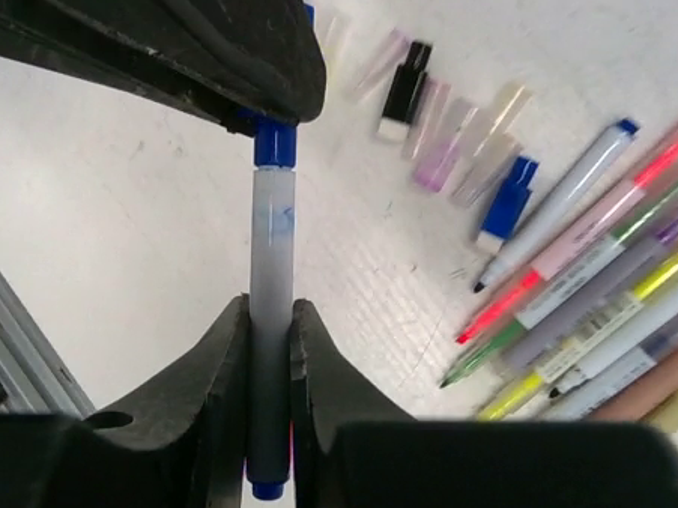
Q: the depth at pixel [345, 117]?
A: About 0.259m.
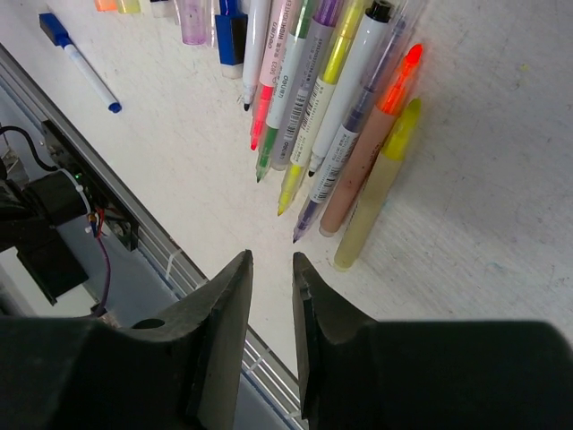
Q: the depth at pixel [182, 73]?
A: About 0.228m.
